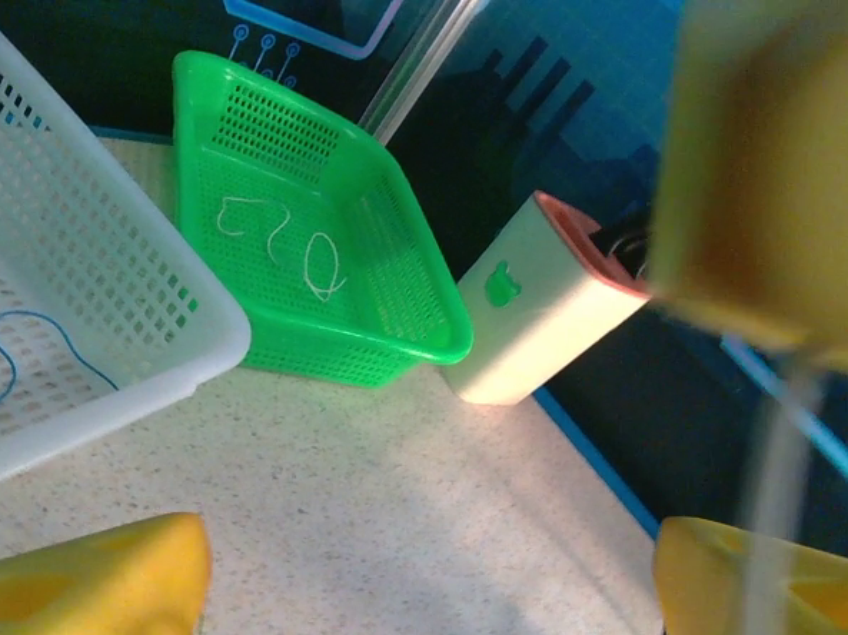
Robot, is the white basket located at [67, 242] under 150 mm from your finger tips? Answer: no
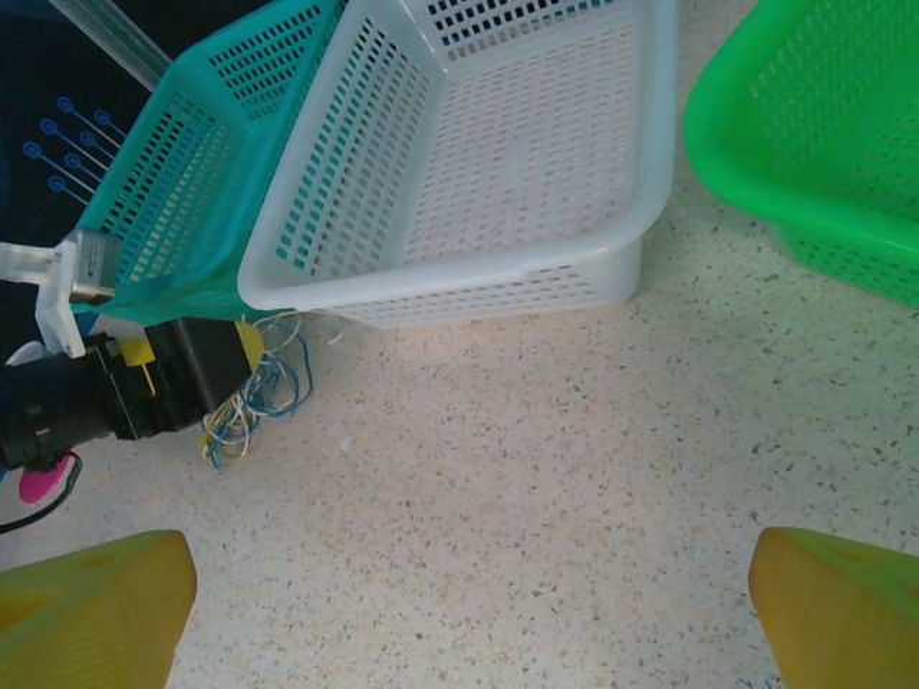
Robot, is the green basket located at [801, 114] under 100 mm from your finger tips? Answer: no
